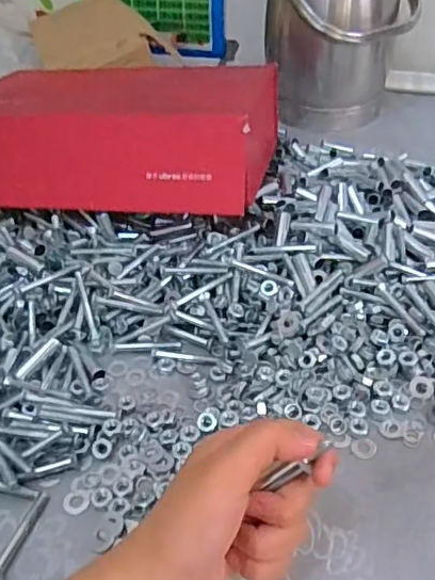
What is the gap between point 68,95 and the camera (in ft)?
1.901

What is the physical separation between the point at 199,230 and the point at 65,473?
0.249m

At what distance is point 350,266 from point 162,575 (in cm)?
31.0

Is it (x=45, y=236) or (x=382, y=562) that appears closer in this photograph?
(x=382, y=562)

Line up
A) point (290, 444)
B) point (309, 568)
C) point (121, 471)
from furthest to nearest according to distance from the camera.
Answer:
point (121, 471), point (309, 568), point (290, 444)

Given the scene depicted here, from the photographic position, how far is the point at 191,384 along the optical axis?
1.443 ft

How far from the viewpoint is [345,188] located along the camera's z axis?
22.66 inches

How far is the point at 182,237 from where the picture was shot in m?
0.545

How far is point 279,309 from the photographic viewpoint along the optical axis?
46.4 cm

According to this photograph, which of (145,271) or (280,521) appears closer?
(280,521)

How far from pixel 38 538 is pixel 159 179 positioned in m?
0.289

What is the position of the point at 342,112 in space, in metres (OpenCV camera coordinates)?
(0.163, -0.230, 0.777)

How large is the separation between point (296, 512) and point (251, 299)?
22.3cm

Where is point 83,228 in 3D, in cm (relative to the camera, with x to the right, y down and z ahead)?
(-12.1, -5.5, 54.3)

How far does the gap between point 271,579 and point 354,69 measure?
622 mm

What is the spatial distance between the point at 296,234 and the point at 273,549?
0.941 feet

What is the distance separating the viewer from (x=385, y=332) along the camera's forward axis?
0.454 metres

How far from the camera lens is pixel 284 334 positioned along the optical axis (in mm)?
449

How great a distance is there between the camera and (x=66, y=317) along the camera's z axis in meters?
0.478

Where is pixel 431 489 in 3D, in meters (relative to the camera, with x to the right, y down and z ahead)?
(0.133, 0.124, 0.367)

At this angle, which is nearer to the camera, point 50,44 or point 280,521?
point 280,521

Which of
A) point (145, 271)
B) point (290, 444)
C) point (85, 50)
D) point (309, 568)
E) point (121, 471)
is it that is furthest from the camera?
point (85, 50)

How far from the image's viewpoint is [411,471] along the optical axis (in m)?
0.377
